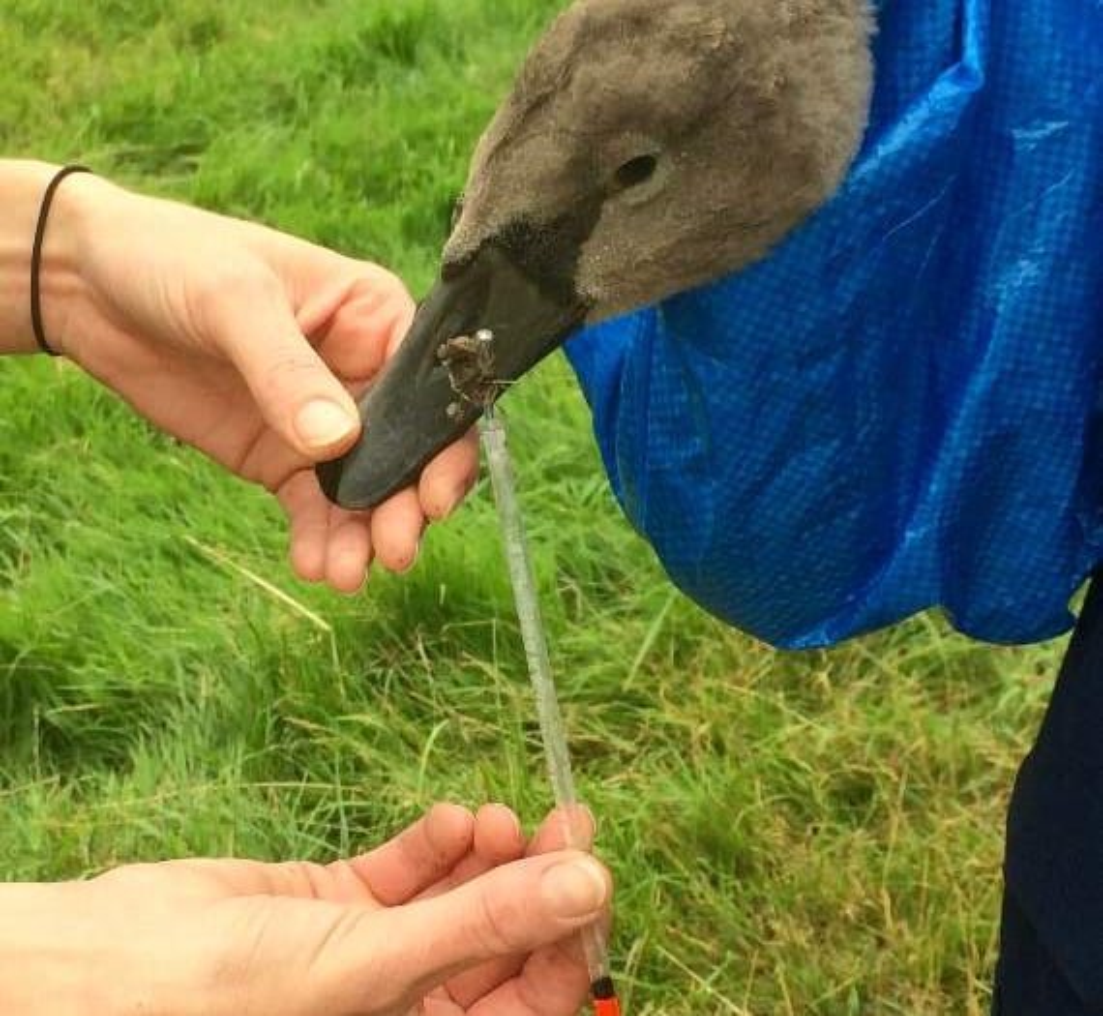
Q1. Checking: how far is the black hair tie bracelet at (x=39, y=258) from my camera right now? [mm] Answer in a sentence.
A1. The black hair tie bracelet at (x=39, y=258) has a depth from the camera of 700 mm.

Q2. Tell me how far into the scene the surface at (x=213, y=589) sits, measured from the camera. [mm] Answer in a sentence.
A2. From where the picture was taken, the surface at (x=213, y=589) is about 903 mm away.

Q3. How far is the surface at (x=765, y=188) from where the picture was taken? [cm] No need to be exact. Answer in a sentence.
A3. The distance from the camera to the surface at (x=765, y=188) is 54 cm.

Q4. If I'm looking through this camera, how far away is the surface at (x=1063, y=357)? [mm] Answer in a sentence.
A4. The surface at (x=1063, y=357) lies at roughly 525 mm from the camera.

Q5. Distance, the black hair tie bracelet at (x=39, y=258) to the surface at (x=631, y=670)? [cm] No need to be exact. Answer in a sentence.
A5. The distance of the black hair tie bracelet at (x=39, y=258) from the surface at (x=631, y=670) is about 27 cm.

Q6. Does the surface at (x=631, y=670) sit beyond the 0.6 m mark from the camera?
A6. yep

